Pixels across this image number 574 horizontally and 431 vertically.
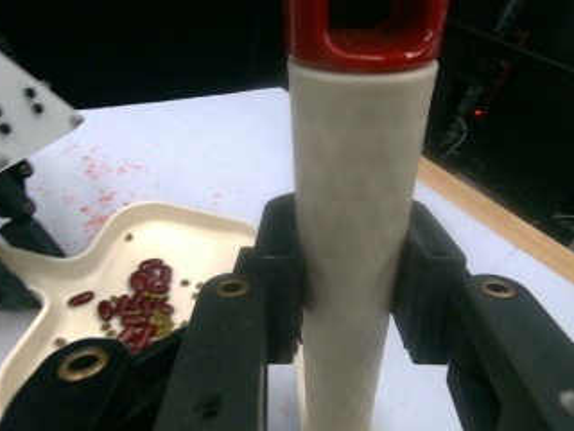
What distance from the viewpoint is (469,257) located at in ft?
1.180

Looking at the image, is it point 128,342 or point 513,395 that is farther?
point 128,342

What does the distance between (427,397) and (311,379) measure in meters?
0.168

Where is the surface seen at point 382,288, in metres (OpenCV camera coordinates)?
(0.021, 0.016, 0.086)

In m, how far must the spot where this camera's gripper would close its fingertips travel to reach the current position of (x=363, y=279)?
0.031

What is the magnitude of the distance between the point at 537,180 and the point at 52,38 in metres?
1.730

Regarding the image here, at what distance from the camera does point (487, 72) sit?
1720mm

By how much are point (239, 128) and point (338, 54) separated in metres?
0.422

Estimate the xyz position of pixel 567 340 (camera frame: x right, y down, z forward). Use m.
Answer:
(0.042, 0.019, 0.055)

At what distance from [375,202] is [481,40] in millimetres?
1150

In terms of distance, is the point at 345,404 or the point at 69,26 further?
the point at 69,26

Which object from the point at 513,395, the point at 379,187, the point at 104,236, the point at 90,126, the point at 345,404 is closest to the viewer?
the point at 513,395

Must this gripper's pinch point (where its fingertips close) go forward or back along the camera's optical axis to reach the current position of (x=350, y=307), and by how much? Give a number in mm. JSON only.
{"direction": "back", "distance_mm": 25}

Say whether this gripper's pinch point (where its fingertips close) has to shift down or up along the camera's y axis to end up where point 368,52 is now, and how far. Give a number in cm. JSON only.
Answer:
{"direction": "up", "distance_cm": 3.1}

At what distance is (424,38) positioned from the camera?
60mm

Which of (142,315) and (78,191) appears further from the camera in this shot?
(78,191)

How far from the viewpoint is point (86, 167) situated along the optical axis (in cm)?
35.6

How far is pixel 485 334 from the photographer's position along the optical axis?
5.9cm

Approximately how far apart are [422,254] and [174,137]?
1.284 feet

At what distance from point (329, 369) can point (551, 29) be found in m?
2.016

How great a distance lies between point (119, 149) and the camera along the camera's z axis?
0.387m

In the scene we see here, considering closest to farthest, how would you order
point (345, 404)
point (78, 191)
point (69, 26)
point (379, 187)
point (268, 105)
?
1. point (379, 187)
2. point (345, 404)
3. point (78, 191)
4. point (268, 105)
5. point (69, 26)

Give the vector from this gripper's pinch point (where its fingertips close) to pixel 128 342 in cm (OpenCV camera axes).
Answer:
(-10.8, 6.8, 12.3)

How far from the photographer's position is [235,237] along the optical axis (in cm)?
31.9

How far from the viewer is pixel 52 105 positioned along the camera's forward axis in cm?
18.5

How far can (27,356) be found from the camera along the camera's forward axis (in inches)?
8.42

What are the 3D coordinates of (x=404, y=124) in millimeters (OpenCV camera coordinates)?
(20, -15, 65)
